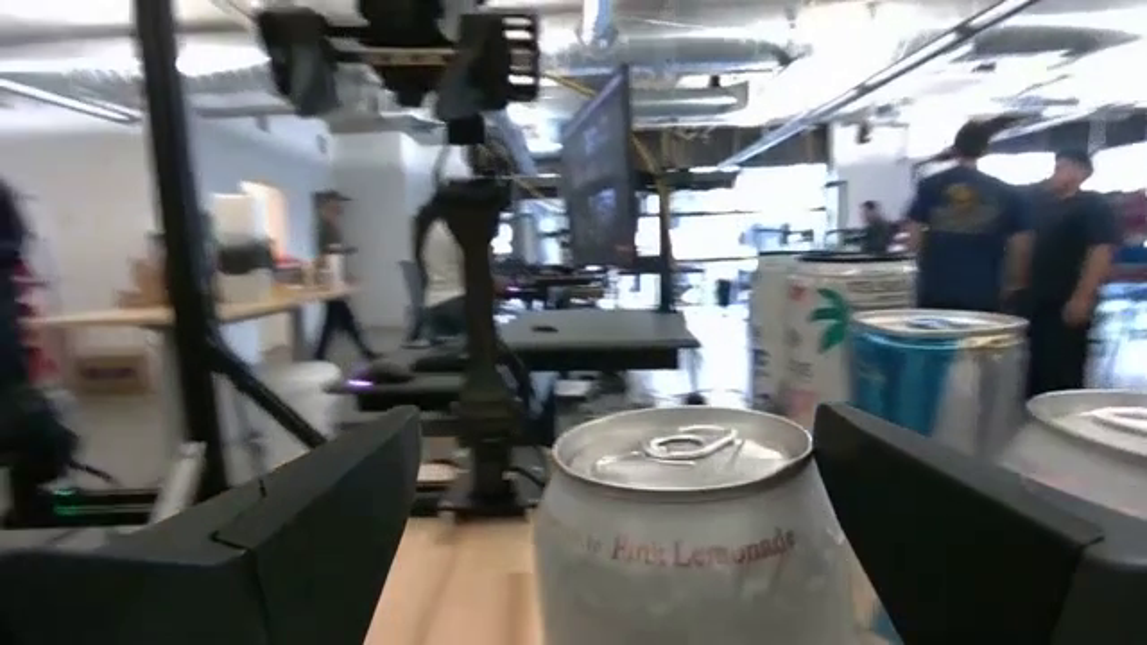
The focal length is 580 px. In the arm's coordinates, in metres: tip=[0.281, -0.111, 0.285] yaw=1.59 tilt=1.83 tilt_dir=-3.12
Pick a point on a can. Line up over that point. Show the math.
Can: at (690, 520)
Going straight down, the gripper lands at: (621, 504)
Gap right in the image ≈ 0.012 m
Gap up in the image ≈ -0.002 m
Image right, in the arm's axes = (cos(yaw), sin(yaw)) = (cos(1.59), sin(1.59)) = (-0.019, 1.000)
Image up, in the arm's axes = (-sin(yaw), cos(yaw)) = (-1.000, -0.019)
Move = gap right · image right + gap up · image up = 0.012 · (-0.019, 1.000) + (-0.002) · (-1.000, -0.019) = (0.002, 0.012) m
Target = tip + move = (0.281, -0.111) + (0.002, 0.012) = (0.283, -0.099) m
Distance to move = √(0.002² + 0.012²) = 0.012 m
Lined up already (within 0.02 m)? 0.012 < 0.02, so yes
